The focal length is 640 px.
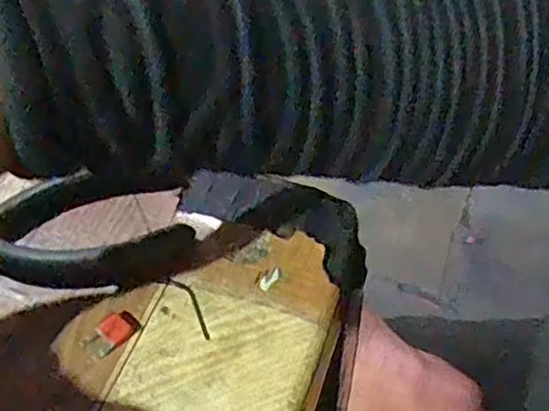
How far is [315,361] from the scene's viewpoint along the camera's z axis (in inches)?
8.95

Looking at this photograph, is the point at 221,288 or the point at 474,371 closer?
the point at 221,288

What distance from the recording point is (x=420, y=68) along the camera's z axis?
19.7 centimetres

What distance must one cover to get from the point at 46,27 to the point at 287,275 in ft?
5.879

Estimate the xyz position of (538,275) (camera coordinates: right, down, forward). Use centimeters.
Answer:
(23.0, 6.1, 55.1)

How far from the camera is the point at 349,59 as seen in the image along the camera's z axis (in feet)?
0.628

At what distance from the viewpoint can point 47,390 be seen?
0.705 ft

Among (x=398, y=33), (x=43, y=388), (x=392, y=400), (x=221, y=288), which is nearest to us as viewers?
(x=398, y=33)

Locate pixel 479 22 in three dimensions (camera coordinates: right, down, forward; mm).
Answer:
(64, -57, 200)

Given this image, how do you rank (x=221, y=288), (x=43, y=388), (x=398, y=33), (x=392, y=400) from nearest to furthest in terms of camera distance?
(x=398, y=33)
(x=43, y=388)
(x=221, y=288)
(x=392, y=400)

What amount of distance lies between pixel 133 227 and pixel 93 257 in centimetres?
2.5

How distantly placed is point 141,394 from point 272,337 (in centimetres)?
4.9

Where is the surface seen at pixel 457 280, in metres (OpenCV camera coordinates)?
(0.168, 0.069, 0.583)

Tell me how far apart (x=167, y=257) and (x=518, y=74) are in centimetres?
14.2

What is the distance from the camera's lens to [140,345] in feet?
0.738

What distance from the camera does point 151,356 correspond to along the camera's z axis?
22.2cm

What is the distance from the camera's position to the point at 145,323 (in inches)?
9.08

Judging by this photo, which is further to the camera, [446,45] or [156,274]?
[156,274]

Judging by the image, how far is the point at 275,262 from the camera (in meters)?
0.247

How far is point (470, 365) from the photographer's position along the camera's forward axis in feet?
1.664

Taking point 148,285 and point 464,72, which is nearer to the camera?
point 464,72

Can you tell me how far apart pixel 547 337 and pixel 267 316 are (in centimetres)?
33.3
